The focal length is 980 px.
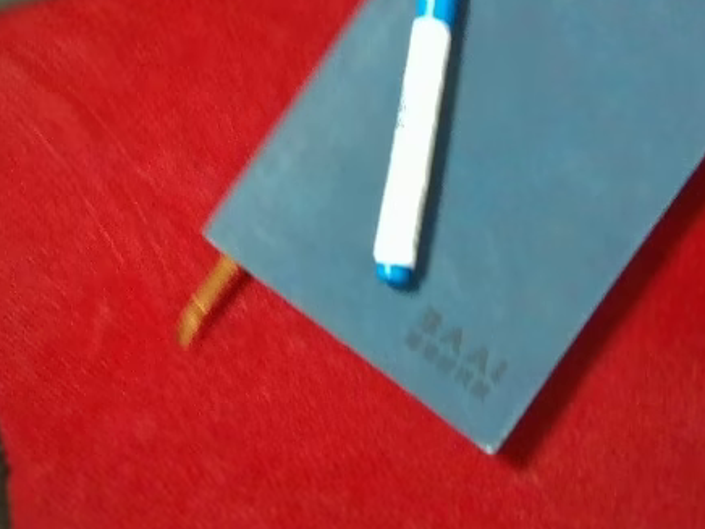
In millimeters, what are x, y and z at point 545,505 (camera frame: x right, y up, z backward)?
(80, -100, -417)

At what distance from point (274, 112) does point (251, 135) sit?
0.049 feet

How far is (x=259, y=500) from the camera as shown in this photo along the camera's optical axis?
0.434 m

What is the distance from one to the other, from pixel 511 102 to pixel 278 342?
146 millimetres

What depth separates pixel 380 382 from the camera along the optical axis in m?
0.433

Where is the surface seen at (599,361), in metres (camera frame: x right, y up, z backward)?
(0.104, -0.041, -0.420)

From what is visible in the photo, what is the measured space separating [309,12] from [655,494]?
0.259 metres

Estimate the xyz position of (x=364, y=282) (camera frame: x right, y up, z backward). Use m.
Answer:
(0.005, -0.008, -0.419)

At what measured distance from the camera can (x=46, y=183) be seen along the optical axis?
0.465 metres

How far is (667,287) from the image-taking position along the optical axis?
16.49 inches

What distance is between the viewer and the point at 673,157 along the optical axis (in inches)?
16.01

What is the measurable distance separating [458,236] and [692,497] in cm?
14.1

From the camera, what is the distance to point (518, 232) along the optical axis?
41.2 centimetres

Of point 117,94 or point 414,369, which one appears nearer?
point 414,369

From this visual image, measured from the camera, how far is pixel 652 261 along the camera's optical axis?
421 mm

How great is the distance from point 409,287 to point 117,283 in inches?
5.43

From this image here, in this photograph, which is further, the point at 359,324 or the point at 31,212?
the point at 31,212

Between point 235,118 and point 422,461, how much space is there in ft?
0.578

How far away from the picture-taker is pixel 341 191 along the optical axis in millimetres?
426

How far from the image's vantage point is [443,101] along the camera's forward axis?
0.424 metres

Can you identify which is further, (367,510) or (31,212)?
(31,212)
